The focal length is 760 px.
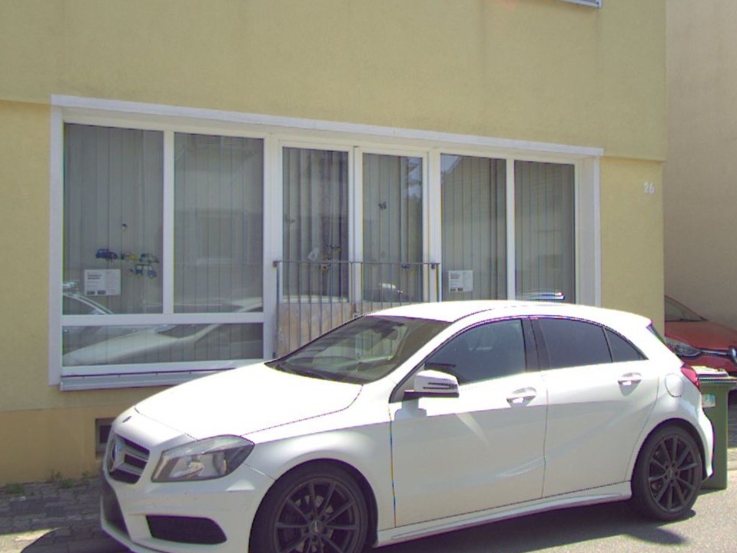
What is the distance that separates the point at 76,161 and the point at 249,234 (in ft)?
5.44

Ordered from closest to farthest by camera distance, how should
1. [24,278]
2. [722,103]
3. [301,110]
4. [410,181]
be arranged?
[24,278] → [301,110] → [410,181] → [722,103]

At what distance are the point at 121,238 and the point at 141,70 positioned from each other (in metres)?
1.39

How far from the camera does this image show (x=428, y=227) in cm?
768

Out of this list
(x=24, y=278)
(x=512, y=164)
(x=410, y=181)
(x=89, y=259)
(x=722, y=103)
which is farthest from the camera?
(x=722, y=103)

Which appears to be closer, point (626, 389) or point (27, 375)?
point (626, 389)

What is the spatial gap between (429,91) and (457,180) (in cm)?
113

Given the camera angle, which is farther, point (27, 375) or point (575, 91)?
point (575, 91)

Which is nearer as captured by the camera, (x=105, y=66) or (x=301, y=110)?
(x=105, y=66)

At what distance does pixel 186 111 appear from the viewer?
624 centimetres

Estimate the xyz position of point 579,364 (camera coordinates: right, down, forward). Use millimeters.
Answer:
(1365, 547, 5040)

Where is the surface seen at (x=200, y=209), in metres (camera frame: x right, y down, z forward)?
(-1.54, -0.59, 6.83)

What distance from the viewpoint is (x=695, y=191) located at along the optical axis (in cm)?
1253

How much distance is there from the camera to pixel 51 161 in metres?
5.81

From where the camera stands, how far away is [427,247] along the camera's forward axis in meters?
7.69

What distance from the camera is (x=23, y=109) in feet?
18.8

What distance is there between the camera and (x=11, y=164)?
5686 mm

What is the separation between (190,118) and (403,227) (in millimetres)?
2499

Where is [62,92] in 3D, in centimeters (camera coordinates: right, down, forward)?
(-242, -140, 581)

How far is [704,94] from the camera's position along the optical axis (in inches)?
487

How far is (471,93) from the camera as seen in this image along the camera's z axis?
759cm

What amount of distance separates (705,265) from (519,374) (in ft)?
28.8

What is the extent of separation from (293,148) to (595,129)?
133 inches
